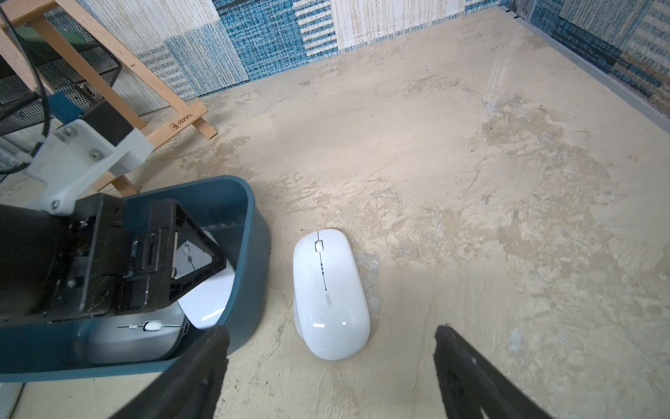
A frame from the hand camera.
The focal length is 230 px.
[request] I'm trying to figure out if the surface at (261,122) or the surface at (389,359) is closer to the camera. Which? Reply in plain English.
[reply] For the surface at (261,122) versus the surface at (389,359), closer to the camera is the surface at (389,359).
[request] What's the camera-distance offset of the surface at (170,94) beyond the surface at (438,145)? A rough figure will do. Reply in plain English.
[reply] Along the depth axis, the surface at (170,94) lies beyond the surface at (438,145) by 86 mm.
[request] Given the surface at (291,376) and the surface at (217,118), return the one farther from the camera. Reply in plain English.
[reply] Depth comparison of the surface at (291,376) and the surface at (217,118): the farther is the surface at (217,118).
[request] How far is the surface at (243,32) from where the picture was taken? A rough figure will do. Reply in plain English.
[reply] In camera coordinates, the surface at (243,32) has a depth of 473 mm.
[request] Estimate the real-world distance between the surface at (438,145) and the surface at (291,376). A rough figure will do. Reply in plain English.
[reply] From the surface at (438,145) to the surface at (291,376) it is 277 mm.
